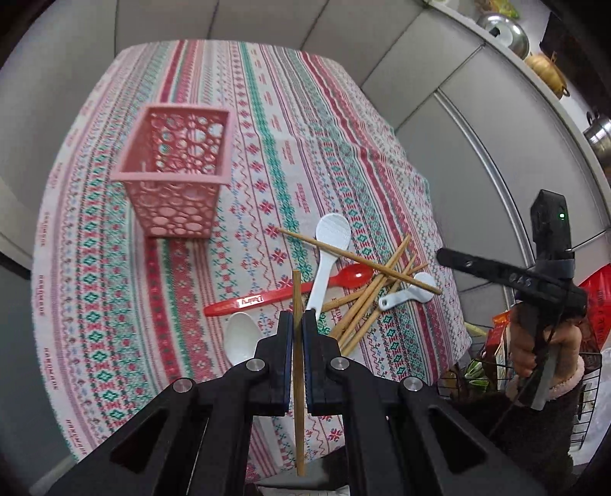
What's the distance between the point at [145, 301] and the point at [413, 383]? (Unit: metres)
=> 0.208
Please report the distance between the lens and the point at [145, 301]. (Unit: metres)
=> 0.170
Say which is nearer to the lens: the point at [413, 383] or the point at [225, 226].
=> point at [413, 383]
